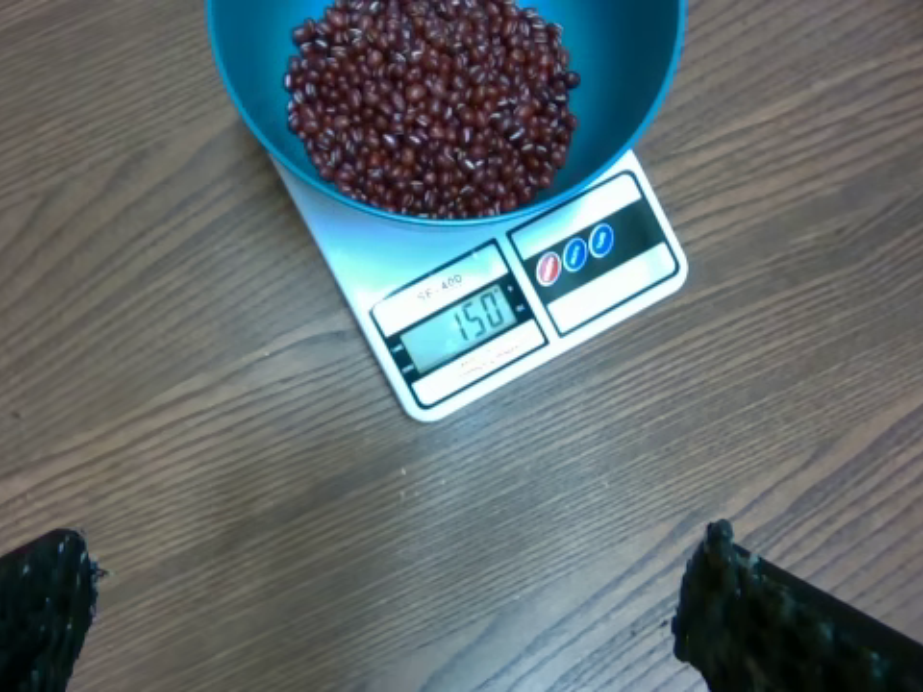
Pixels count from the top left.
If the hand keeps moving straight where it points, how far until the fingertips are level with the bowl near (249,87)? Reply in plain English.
It's 7.1 inches.
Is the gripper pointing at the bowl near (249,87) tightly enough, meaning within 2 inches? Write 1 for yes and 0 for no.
0
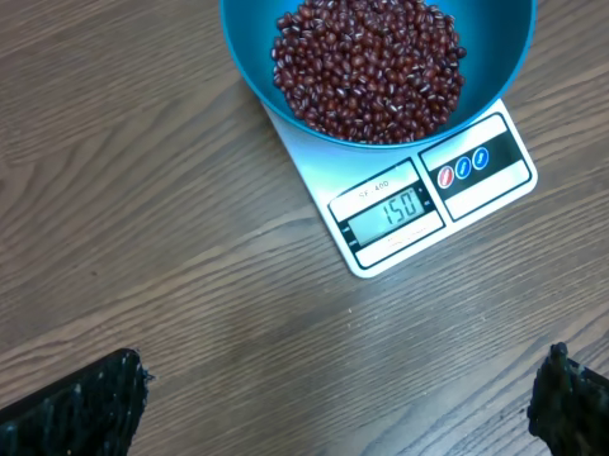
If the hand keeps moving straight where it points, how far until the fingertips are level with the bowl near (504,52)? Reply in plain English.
It's 7.3 inches.
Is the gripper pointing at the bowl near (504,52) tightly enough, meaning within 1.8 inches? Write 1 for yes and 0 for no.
0
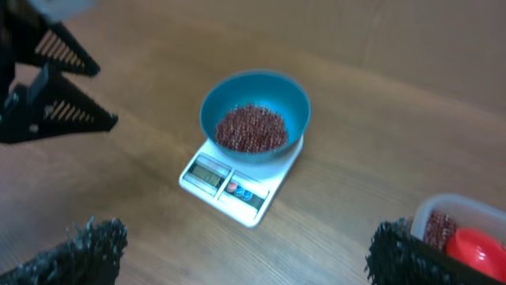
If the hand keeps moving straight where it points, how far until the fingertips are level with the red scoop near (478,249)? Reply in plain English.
It's 5.9 inches.
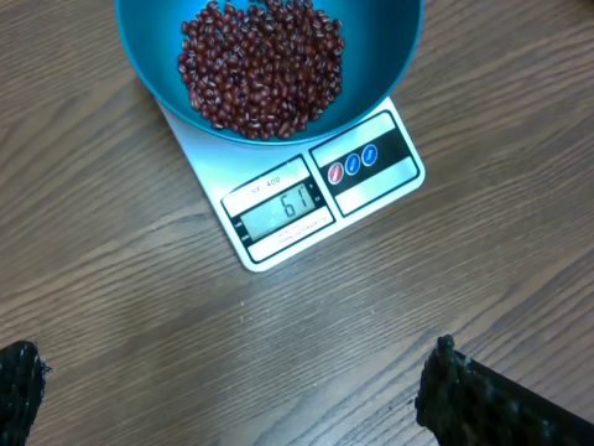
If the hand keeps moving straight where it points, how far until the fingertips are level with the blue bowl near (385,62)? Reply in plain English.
It's 7.4 inches.
